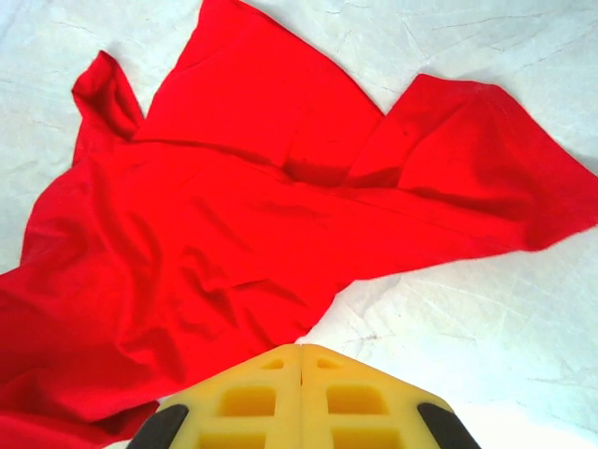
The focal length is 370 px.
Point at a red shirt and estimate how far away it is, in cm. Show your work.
Pixel: (234, 224)
Opposite edges: (182, 54), (307, 332)
Span in the image = √((307 − 182)² + (332 − 54)²) = 305 px
Real span ≈ 25.3 cm
Depth = focal length × real span / span in the image = 370 × 25.3 / 305 = 30.7 cm
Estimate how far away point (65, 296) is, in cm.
36.9
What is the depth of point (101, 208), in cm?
35.3
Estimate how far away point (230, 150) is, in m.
0.293
